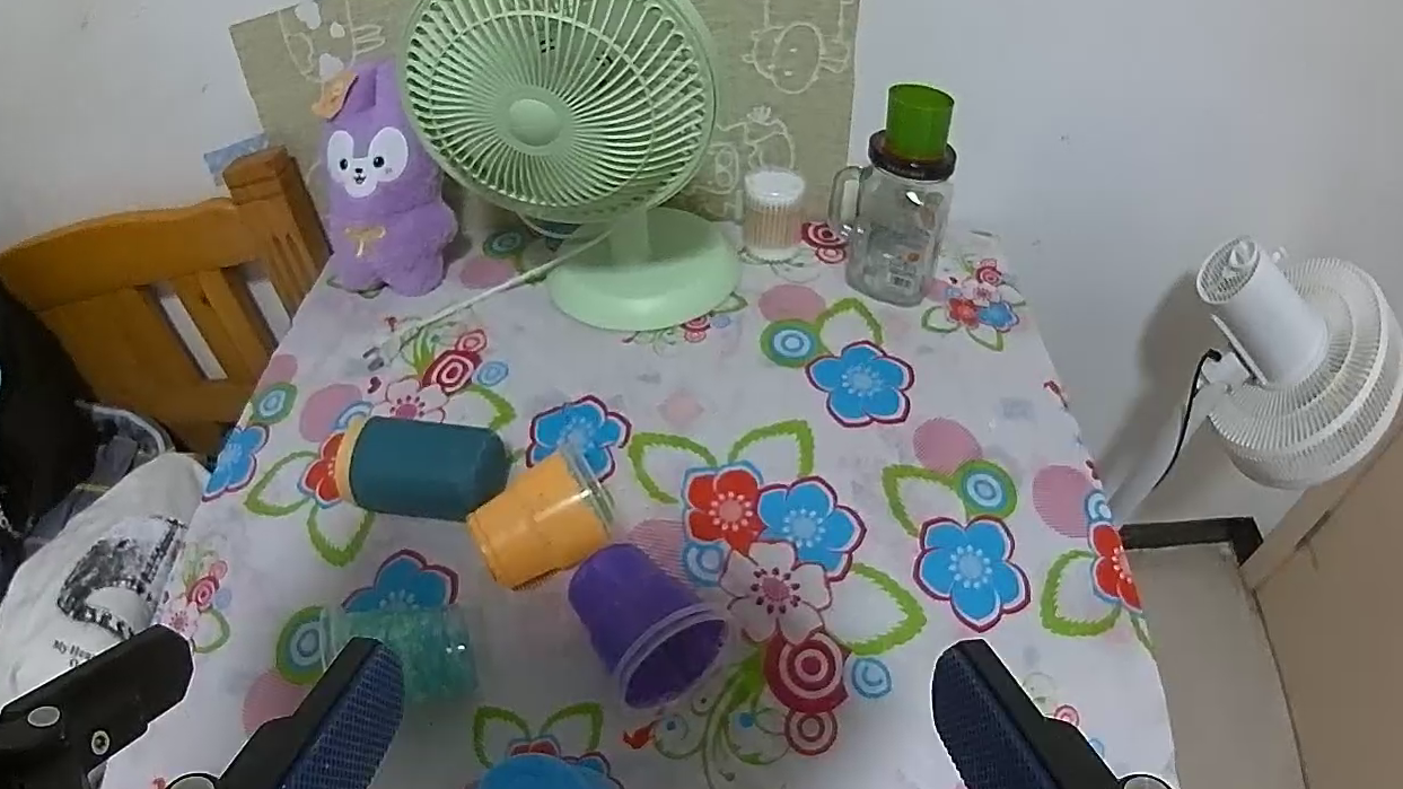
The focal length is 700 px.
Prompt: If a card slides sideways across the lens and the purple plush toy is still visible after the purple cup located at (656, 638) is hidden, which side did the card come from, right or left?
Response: right

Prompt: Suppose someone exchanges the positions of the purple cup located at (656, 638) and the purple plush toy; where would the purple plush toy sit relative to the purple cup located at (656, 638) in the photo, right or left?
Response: right

